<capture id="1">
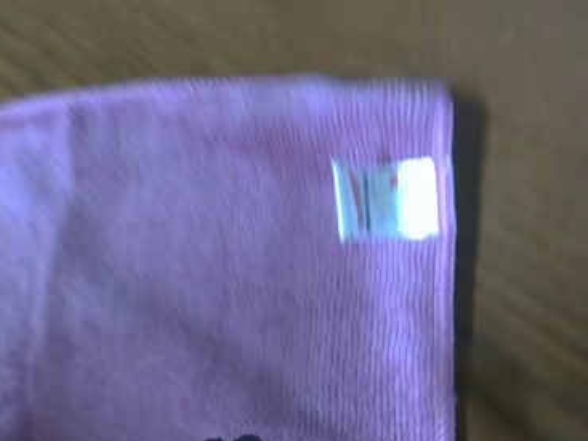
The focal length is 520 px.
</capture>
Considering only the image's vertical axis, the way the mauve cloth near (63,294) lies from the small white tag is down.
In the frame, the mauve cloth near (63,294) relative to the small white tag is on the left.
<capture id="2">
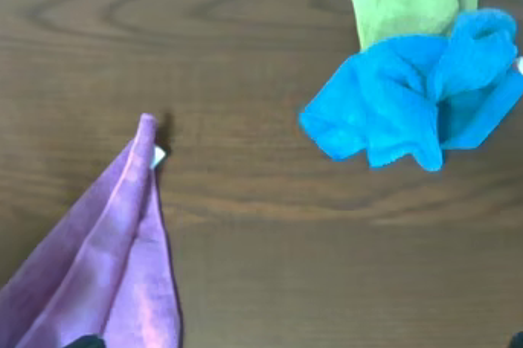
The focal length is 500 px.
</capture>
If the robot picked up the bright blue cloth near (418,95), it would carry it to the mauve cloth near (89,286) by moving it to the left in the frame.
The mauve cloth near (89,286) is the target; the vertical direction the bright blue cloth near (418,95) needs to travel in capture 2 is down.
